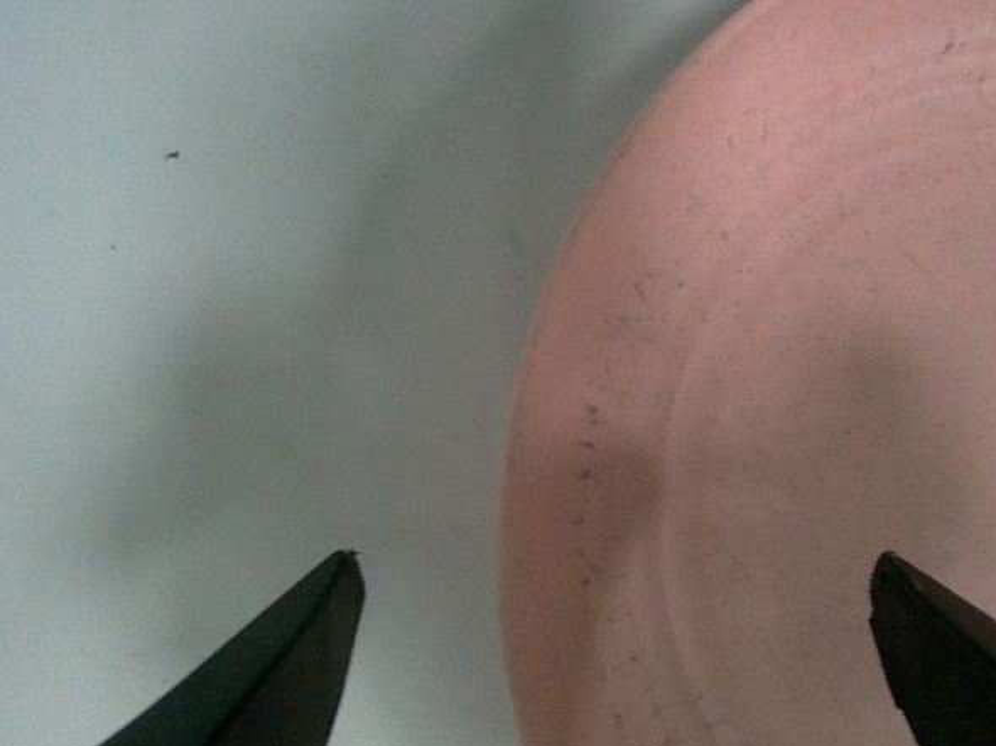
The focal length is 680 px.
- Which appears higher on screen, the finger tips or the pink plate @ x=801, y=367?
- In the image, the pink plate @ x=801, y=367 appears higher than the finger tips.
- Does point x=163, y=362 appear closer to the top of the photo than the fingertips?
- Yes.
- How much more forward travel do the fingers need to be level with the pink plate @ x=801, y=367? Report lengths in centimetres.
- Looks like 4.2 centimetres.
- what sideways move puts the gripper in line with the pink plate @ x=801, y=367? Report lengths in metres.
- For the pink plate @ x=801, y=367: 0.043 metres to the right.
